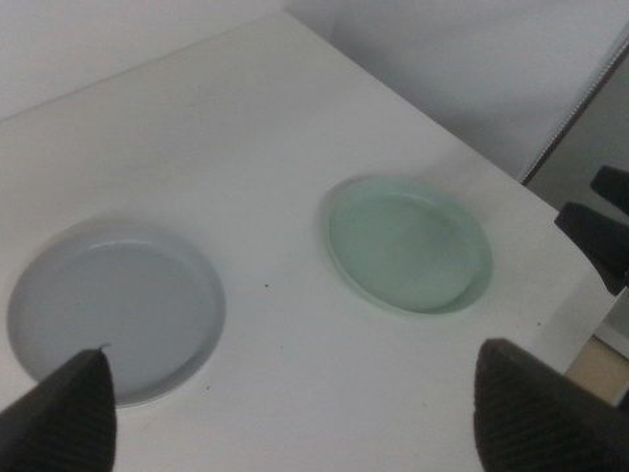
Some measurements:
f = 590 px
What's the 3D distance the point at (533, 30) to the thin pale slanted strip @ (608, 67)?
[A] 22cm
[B] 11cm
[C] 43cm
[D] 5cm
Answer: B
The point at (533, 30) is further than the point at (473, 447) by how much?
[A] 13cm
[B] 60cm
[C] 6cm
[D] 28cm
Answer: D
The thin pale slanted strip @ (608, 67) — depth?
[A] 122cm
[B] 77cm
Answer: B
closer one? the point at (486, 142) / the point at (349, 172)
[A] the point at (349, 172)
[B] the point at (486, 142)
Answer: A
Less than 15cm between the lens and the point at (19, 408)?
[A] Yes
[B] No
Answer: A
How much more depth does the point at (469, 320) have than the point at (45, 418)?
[A] 100cm
[B] 53cm
Answer: B
